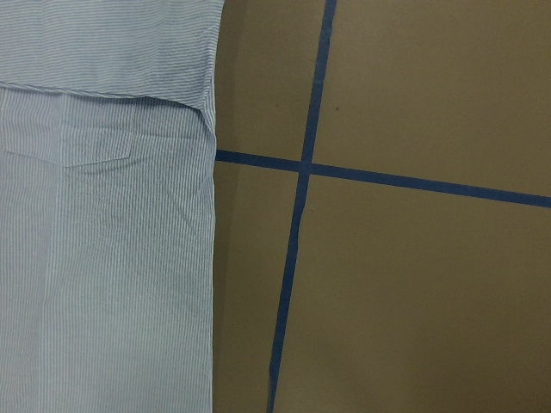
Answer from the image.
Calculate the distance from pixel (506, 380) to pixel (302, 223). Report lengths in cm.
About 25.1 centimeters

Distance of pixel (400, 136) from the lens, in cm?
About 36.5 centimeters

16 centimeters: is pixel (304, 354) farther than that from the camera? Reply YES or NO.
YES

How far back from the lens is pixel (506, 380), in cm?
About 38.3 centimeters

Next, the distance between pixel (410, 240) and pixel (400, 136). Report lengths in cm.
About 9.7 centimeters

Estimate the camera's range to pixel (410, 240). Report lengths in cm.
About 37.1 centimeters

